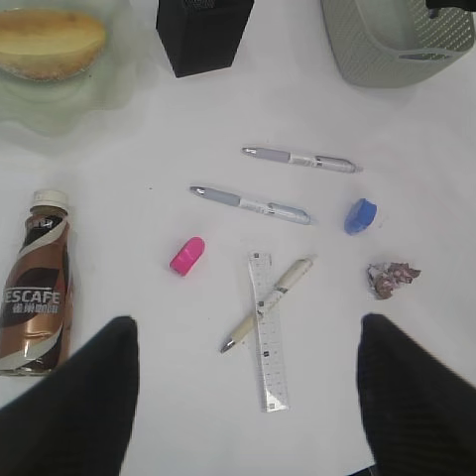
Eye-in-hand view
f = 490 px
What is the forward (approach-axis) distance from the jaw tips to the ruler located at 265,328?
32.3 cm
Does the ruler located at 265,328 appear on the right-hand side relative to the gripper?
yep
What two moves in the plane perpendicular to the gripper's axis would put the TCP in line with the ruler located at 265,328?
2.0 cm right, 20.8 cm down
